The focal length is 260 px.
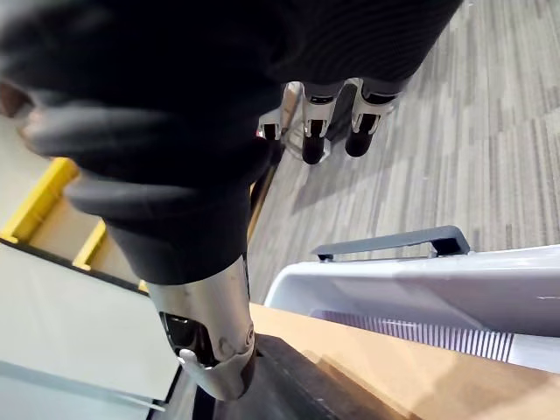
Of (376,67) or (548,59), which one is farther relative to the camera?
(548,59)

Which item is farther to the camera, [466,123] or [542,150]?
[466,123]

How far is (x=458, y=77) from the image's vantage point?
0.994 m

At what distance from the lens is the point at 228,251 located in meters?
0.068

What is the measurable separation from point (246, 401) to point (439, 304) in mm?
213

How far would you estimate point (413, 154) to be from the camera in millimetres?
1033

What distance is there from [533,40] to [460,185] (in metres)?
0.496

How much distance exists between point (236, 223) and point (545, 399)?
0.145m

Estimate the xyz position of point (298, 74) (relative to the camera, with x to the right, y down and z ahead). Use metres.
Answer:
(0.007, -0.036, 0.066)

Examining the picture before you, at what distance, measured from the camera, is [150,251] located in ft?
0.200

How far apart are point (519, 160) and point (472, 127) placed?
22.5 centimetres

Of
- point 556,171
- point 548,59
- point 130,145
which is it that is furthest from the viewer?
point 548,59

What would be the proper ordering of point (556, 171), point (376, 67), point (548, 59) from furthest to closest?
1. point (548, 59)
2. point (556, 171)
3. point (376, 67)

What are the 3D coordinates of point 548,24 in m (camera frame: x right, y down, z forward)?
(0.822, -0.578, 0.746)

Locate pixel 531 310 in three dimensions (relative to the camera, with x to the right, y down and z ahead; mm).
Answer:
(211, 75, 211)

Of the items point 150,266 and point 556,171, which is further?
point 556,171

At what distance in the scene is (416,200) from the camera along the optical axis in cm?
91.6

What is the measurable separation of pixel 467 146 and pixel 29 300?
2.623 meters

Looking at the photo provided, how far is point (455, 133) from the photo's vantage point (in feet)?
2.934

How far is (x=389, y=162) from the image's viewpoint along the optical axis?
114.1 centimetres

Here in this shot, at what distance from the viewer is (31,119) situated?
50 mm

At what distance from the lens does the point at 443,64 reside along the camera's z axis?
1106 millimetres

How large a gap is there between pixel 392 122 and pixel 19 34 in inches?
56.41
